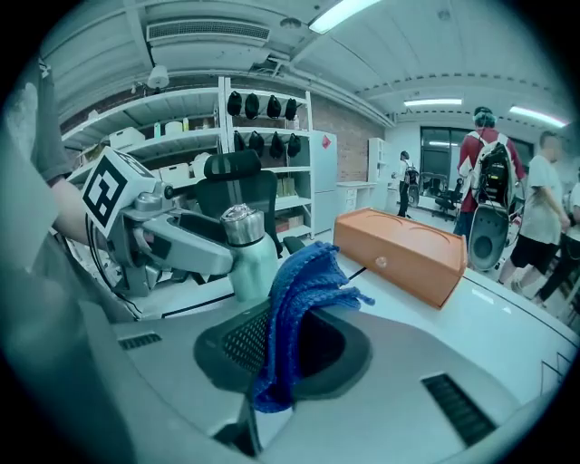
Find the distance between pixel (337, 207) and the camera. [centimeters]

227.5 cm

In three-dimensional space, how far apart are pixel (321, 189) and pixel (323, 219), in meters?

0.491 m

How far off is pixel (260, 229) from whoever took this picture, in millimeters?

152 mm

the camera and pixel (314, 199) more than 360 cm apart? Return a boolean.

False

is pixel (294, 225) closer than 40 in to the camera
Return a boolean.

False

